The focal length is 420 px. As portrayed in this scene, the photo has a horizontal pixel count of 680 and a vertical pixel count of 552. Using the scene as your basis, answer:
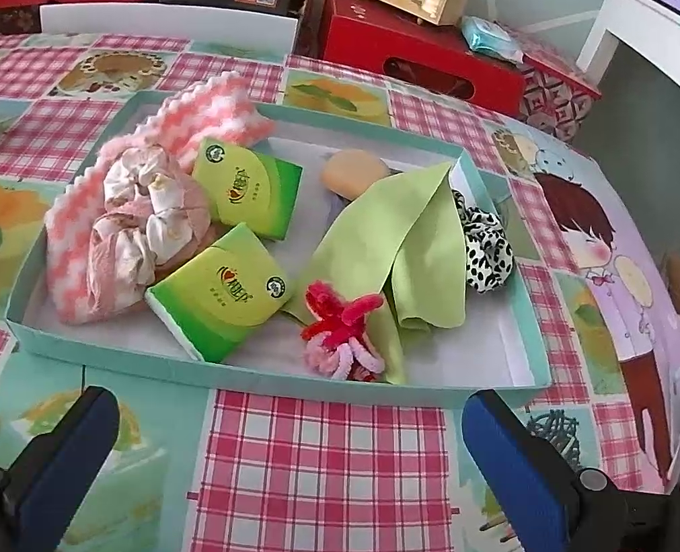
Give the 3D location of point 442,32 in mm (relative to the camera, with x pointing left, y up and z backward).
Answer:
(-185, 407, -600)

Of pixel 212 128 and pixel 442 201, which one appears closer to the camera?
pixel 212 128

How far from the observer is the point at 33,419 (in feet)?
0.494

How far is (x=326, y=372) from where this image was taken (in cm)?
20.0

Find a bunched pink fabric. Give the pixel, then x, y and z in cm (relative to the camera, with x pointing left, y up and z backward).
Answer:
[146,212], at (9.9, 3.3, -19.4)

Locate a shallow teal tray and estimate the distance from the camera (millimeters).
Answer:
(173, 374), 179 millimeters

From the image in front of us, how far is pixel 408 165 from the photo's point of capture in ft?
1.176

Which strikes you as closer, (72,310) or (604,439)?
(72,310)

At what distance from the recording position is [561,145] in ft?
1.692

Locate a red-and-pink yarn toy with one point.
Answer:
(341,333)

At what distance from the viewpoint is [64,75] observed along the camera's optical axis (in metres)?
0.338

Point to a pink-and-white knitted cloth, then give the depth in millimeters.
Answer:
(213, 118), 247 millimeters

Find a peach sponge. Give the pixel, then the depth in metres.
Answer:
(354, 173), 0.281 metres

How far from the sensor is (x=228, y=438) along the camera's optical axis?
0.585 feet

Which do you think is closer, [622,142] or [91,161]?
[91,161]

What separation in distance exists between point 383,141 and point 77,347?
286 mm

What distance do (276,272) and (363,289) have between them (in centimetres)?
5.1

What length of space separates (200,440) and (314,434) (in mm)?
55

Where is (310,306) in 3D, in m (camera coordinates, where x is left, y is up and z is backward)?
(0.015, -0.016, -0.207)

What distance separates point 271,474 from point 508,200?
1.074 feet

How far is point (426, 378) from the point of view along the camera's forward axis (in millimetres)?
226

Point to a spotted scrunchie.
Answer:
(485, 253)

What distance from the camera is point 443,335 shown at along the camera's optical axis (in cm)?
24.8
